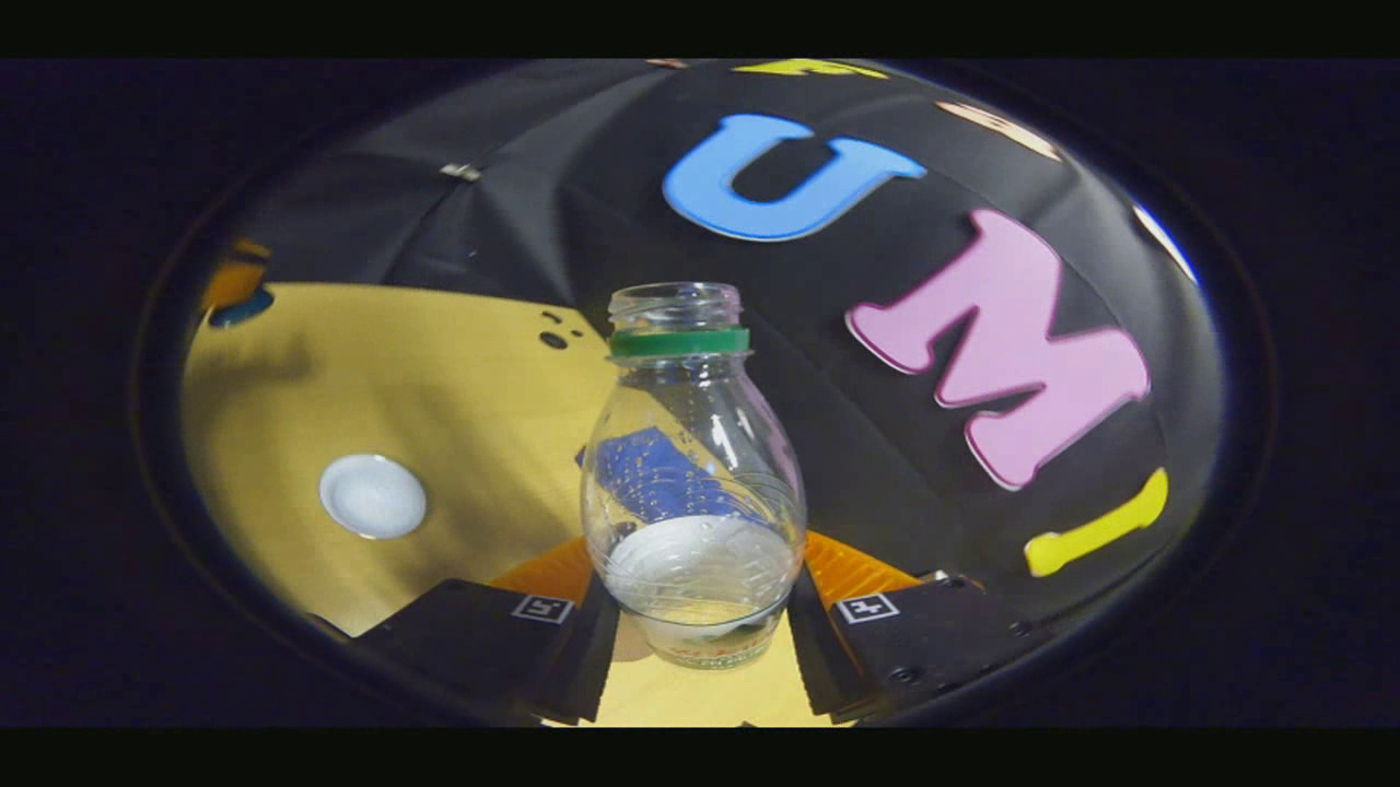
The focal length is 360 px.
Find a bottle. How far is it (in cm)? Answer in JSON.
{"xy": [692, 495], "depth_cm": 8.5}
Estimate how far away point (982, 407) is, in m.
0.340
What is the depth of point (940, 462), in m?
0.395
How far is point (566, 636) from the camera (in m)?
0.069
